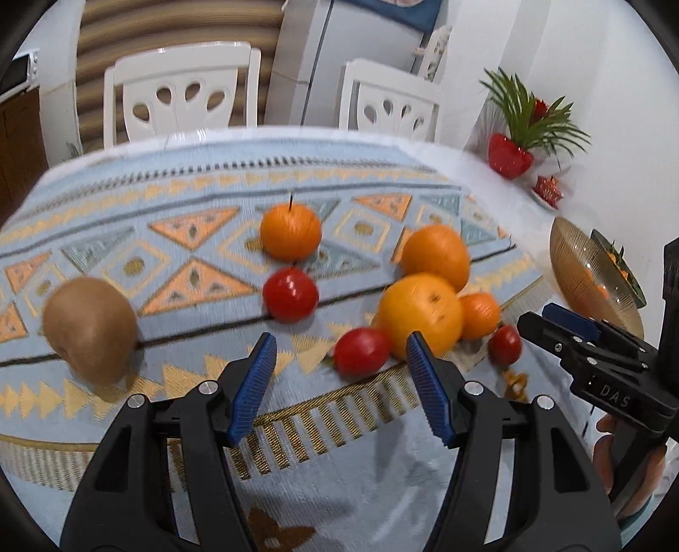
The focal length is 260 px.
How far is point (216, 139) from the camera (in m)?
0.341
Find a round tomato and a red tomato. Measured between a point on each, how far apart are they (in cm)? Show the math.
Round tomato: at (505, 342), depth ≈ 16.7 cm
Red tomato: at (288, 292), depth ≈ 14.6 cm
Offset across the image ≈ 16.1 cm
Depth offset = 16.7 - 14.6 = 2.1 cm
Straight-line distance = sqrt(offset across the image^2 + depth offset^2) = sqrt(16.1^2 + 2.1^2) = 16.2 cm
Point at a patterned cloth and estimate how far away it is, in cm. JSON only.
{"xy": [340, 464], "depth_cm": 10.9}
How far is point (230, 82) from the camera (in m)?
0.437
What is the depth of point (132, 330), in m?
0.109
